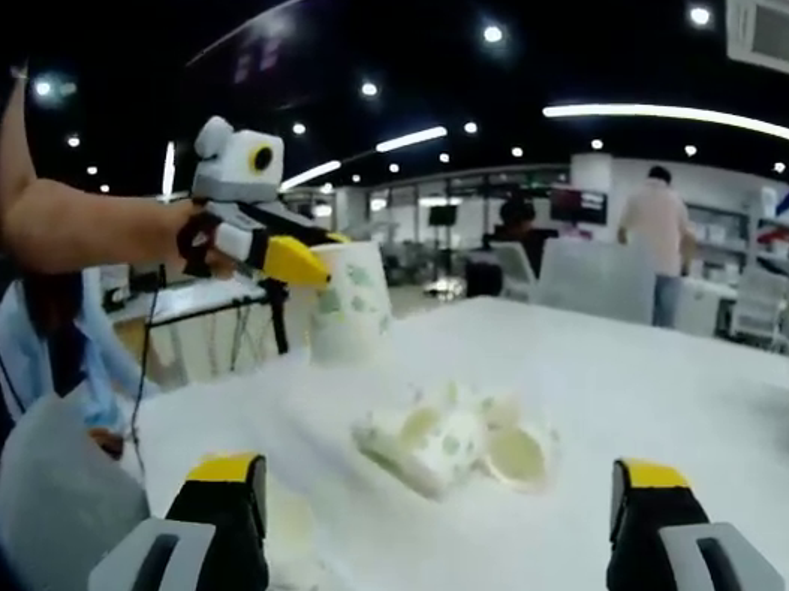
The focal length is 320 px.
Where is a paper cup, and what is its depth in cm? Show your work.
Pixel: (351, 317)
Opposite edges: (351, 243), (351, 364)
Span in the image = 364 - 243 = 121 px
Real span: about 8.2 cm
Distance from the camera = focal length * real span / span in the image = 320 * 8.2 / 121 = 21.7 cm
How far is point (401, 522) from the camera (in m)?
0.26
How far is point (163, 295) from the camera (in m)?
0.61
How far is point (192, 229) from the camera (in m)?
0.20
